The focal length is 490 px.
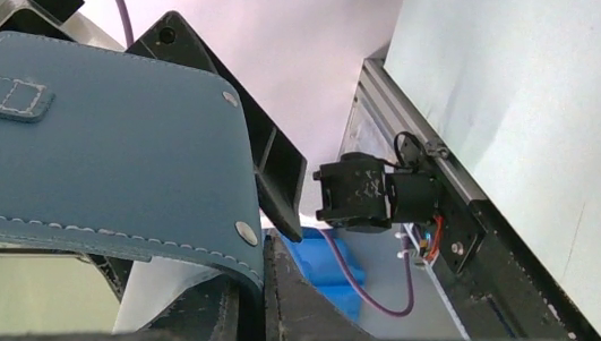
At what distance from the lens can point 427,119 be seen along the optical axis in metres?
0.66

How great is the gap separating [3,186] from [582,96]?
44.2 centimetres

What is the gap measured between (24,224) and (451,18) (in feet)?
1.96

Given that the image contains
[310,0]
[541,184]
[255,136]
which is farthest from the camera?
[310,0]

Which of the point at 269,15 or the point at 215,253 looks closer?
the point at 215,253

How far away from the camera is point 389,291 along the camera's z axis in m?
0.74

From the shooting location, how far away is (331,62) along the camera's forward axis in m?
0.84

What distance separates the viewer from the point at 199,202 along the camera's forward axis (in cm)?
11.3

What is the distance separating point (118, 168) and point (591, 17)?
429 millimetres

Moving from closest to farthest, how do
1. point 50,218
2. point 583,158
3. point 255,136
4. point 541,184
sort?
point 50,218 < point 255,136 < point 583,158 < point 541,184

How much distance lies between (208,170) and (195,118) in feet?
0.08

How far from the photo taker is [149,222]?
10.3 cm

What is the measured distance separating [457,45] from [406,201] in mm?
192

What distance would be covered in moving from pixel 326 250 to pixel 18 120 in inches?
30.41

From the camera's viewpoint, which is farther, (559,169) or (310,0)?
(310,0)

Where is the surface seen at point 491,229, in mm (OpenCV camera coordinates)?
(197, 62, 522)

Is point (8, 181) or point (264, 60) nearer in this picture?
point (8, 181)

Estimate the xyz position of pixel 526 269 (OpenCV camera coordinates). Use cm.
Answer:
(21.5, 9.5, 48.1)

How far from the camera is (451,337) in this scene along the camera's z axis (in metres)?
0.59

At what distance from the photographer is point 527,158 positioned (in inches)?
18.89

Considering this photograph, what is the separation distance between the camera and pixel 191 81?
0.16m

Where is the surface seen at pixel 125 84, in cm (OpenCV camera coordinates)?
(-5.3, -2.6, 14.4)

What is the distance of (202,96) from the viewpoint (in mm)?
153
